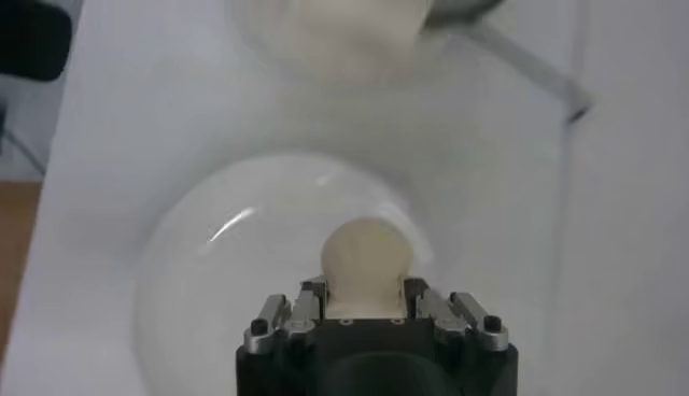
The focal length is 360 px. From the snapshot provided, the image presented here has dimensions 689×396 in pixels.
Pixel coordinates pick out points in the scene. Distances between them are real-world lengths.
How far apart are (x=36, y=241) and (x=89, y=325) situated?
91 millimetres

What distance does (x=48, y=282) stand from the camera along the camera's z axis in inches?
12.72

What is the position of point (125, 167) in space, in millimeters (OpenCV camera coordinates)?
(-217, -37, 345)

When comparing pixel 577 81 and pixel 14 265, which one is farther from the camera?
pixel 14 265

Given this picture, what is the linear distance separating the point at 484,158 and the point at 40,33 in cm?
90.3

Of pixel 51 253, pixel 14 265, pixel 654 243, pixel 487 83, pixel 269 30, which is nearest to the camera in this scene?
pixel 51 253

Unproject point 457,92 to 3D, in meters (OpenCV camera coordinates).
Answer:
(0.139, -0.142, 0.447)

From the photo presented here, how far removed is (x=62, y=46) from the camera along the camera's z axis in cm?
74.3

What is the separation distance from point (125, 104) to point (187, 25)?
0.343 feet

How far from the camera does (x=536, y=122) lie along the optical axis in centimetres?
47.7

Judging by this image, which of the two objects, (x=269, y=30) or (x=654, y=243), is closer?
(x=269, y=30)

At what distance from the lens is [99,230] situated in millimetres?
336

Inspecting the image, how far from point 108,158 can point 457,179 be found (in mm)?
382

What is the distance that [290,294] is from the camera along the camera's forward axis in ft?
1.24

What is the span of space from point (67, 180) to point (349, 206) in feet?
0.90

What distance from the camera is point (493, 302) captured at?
44.8cm

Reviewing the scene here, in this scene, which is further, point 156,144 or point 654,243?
point 654,243

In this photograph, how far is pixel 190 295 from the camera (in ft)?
1.15

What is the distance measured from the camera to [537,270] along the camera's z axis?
467 millimetres

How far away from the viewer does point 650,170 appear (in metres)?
0.53

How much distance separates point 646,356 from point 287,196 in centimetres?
55.9

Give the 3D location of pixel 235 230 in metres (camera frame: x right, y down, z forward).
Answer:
(-0.115, 0.027, 0.364)

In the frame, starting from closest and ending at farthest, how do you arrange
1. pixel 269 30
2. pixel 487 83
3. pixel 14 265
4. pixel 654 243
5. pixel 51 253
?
pixel 51 253, pixel 269 30, pixel 487 83, pixel 654 243, pixel 14 265
